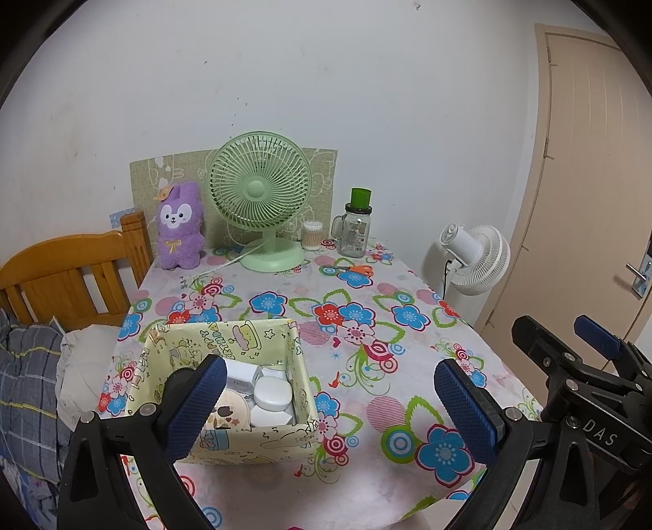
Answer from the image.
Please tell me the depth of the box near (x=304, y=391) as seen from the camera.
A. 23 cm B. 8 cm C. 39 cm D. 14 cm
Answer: A
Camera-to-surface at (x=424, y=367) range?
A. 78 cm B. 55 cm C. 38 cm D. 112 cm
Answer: C
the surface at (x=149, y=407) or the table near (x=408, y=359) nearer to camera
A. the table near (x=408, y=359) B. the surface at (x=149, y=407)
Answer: B
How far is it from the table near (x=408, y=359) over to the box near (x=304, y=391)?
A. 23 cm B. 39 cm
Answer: A
